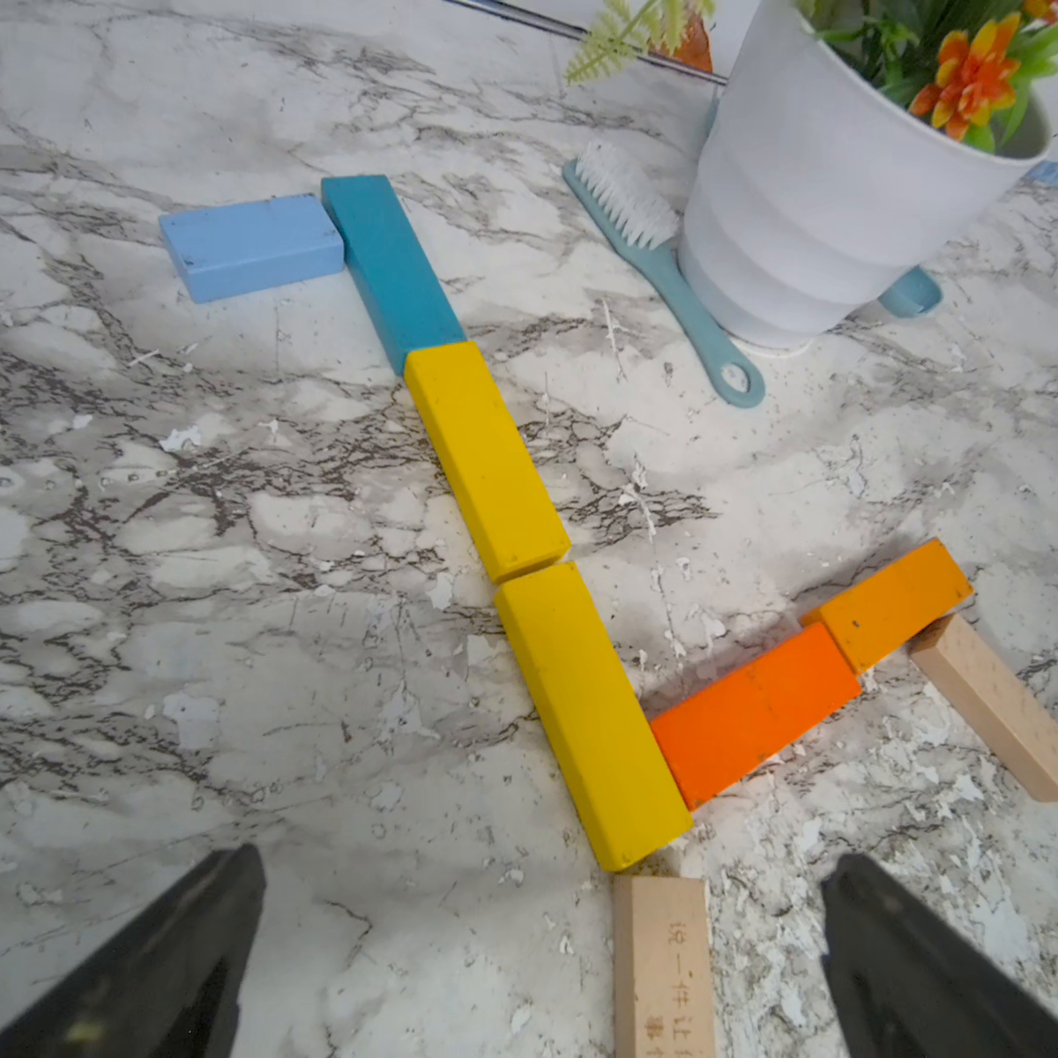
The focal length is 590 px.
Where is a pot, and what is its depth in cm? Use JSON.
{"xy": [834, 189], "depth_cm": 22.8}
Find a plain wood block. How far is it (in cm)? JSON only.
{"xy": [957, 659], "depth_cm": 24.9}
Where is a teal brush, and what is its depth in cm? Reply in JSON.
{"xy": [628, 207], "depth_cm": 30.6}
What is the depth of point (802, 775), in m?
0.223
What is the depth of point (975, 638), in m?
0.256
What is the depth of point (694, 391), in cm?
28.8
